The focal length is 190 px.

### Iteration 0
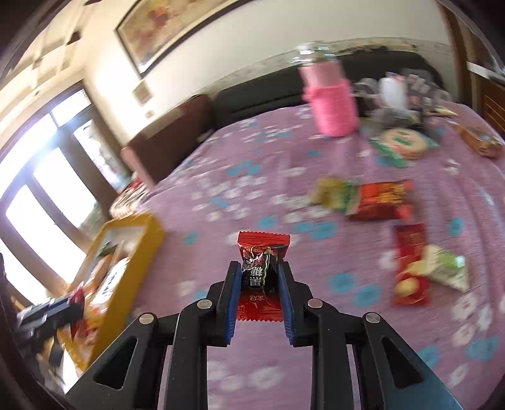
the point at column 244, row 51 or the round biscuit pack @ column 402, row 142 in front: the round biscuit pack @ column 402, row 142
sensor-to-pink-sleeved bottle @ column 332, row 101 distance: 0.27 meters

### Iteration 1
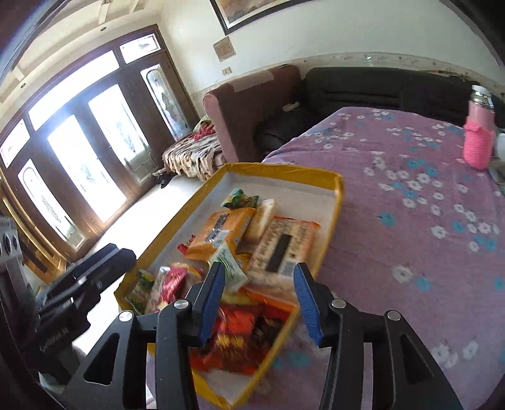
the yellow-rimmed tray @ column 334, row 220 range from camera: 0.20 meters
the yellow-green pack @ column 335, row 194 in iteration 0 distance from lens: 0.20 meters
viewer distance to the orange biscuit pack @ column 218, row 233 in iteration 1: 0.25 meters
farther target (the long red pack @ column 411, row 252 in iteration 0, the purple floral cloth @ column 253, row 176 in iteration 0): the purple floral cloth
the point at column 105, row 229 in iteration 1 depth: 2.24 meters
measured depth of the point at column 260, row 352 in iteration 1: 0.15 meters
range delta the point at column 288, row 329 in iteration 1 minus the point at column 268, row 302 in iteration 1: -0.03 meters
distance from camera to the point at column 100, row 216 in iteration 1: 2.18 meters
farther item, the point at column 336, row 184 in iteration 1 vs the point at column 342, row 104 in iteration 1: the point at column 342, row 104 in iteration 1
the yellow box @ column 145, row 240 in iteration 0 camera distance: 0.27 meters
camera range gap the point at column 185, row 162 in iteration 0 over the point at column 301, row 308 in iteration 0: 0.47 meters
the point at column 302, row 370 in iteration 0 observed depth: 0.11 meters
